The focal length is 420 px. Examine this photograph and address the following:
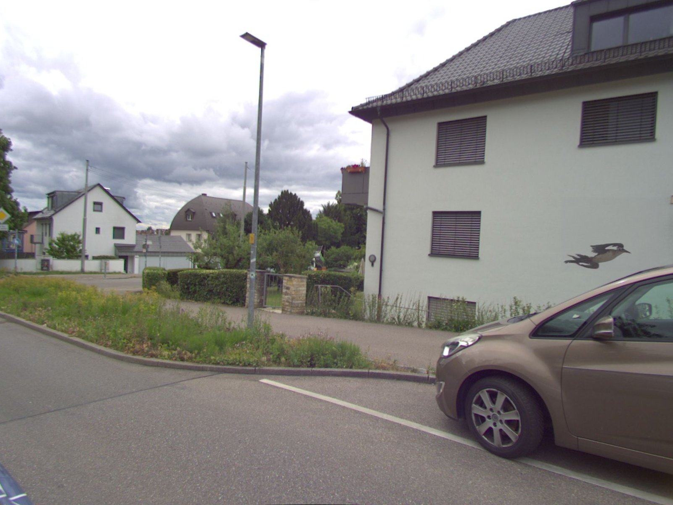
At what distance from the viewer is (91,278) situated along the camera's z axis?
3285 centimetres

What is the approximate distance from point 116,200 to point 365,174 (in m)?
40.7

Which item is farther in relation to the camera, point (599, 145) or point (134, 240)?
point (134, 240)

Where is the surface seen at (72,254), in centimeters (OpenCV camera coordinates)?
(-2367, 16, 3657)

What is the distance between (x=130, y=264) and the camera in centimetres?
4504

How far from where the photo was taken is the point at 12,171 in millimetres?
34758

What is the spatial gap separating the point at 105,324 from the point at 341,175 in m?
10.1

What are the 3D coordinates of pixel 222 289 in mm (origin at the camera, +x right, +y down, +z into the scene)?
(-4004, 1251, 14582)

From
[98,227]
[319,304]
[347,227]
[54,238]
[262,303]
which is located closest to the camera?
[262,303]

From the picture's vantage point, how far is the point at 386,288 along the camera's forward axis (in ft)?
47.7

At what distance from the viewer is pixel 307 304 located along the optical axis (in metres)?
12.3

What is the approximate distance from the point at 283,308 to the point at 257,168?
7524mm

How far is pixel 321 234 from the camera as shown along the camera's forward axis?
6646 centimetres

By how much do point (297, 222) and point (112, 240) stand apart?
981 inches

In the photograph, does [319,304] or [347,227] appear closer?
[319,304]

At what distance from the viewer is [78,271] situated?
3461 centimetres

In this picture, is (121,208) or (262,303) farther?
(121,208)

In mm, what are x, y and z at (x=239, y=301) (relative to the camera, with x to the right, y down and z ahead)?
(-3298, 1600, 14111)

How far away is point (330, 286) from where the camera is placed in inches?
567

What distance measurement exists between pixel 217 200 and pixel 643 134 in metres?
61.1

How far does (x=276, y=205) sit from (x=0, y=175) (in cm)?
3485

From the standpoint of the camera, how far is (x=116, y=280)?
31.0 metres

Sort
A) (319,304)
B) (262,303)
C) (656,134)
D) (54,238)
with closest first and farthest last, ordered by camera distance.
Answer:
(656,134), (262,303), (319,304), (54,238)
